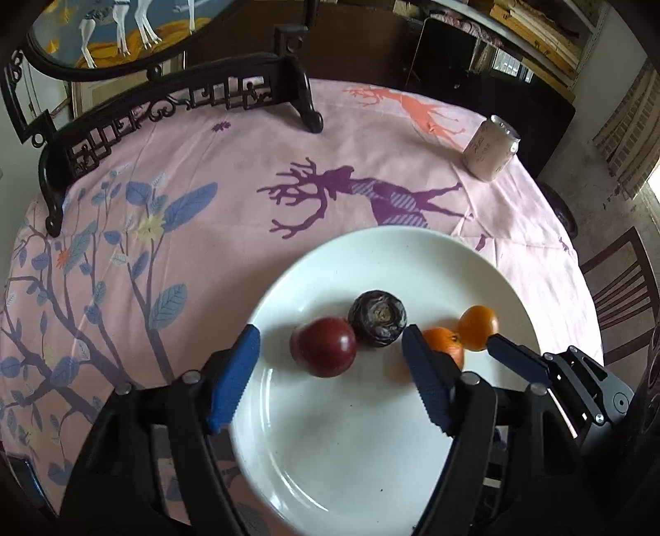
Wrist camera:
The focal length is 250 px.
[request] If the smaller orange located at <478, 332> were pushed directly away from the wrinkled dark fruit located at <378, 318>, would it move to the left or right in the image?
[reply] Right.
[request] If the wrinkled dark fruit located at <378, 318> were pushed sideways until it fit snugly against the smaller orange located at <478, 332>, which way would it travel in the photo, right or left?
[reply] Right.
